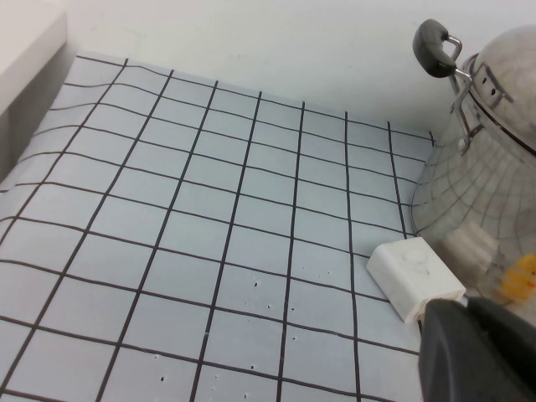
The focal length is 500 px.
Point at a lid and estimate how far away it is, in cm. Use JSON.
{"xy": [503, 69], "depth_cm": 38.1}
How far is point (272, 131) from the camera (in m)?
0.514
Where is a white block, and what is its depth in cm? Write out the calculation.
Pixel: (406, 268)
Edge pixels: (387, 295), (439, 258)
Size in the image = sqrt((439 - 387)**2 + (295 - 258)**2) = 64 px
Real size ~ 4.7 cm
Distance from the camera = focal length * real size / size in the image = 500 * 4.7 / 64 = 36.7 cm
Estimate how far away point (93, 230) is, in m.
0.363
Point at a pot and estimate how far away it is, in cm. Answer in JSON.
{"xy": [473, 204], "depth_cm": 37.4}
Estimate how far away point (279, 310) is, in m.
0.344
